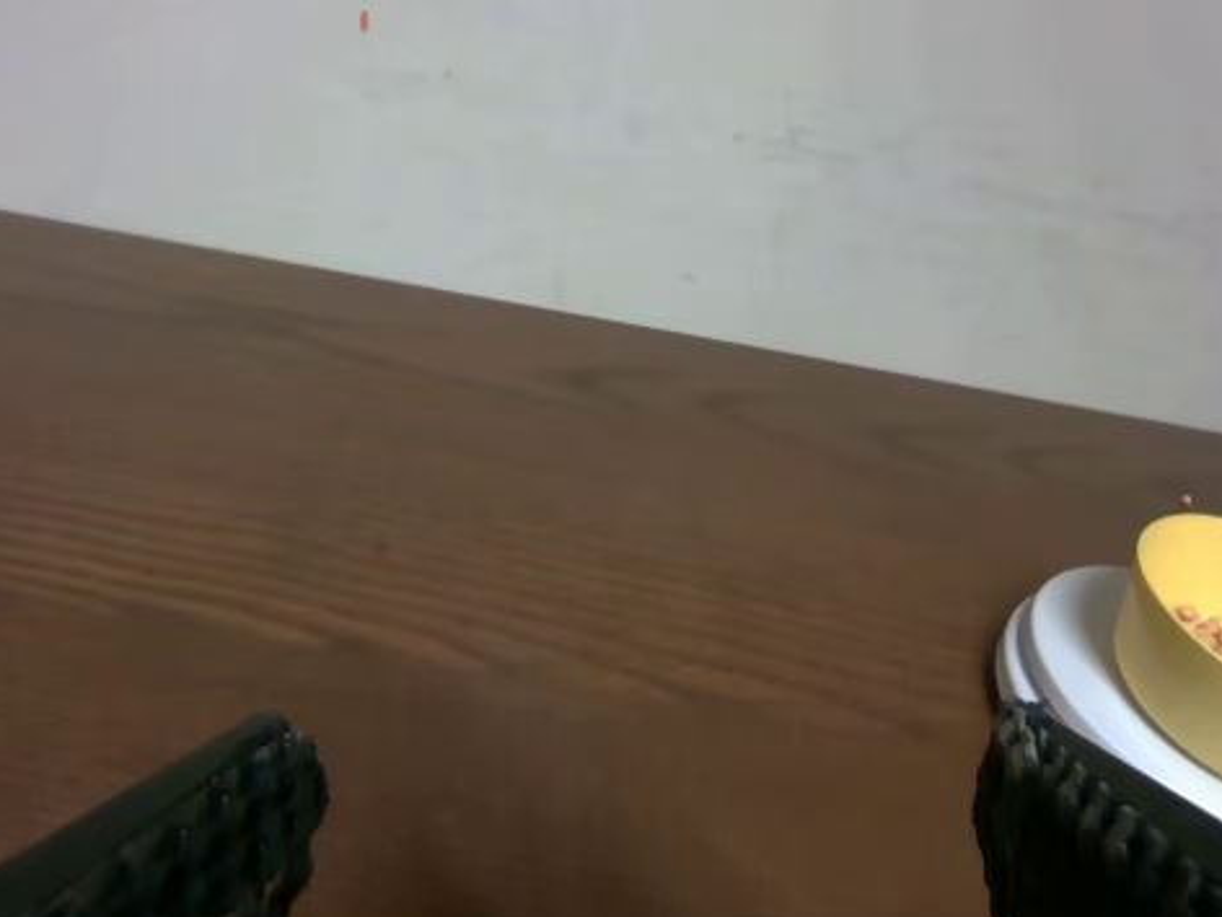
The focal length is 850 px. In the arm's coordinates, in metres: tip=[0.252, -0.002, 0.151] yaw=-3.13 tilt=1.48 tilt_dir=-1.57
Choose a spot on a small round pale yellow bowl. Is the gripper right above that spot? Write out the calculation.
Small round pale yellow bowl: at (1215, 566)
Going straight down, the gripper lands: below the image
Offset right in the image ≈ 0.250 m
Offset up in the image ≈ 0.210 m
Image right, in the arm's axes = (cos(yaw), sin(yaw)) = (cos(-3.13), sin(-3.13)) = (-1.000, -0.012)
Image up, in the arm's axes = (-sin(yaw), cos(yaw)) = (0.012, -1.000)
Move = offset right · image right + offset up · image up = 0.250 · (-1.000, -0.012) + 0.210 · (0.012, -1.000) = (-0.247, -0.213) m
New position = tip + move = (0.252, -0.002) + (-0.247, -0.213) = (0.005, -0.215) m
Distance to move = √((-0.247)² + (-0.213)²) = 0.326 m
Lined up (within 0.02 m)? 0.326 ≥ 0.02, so no
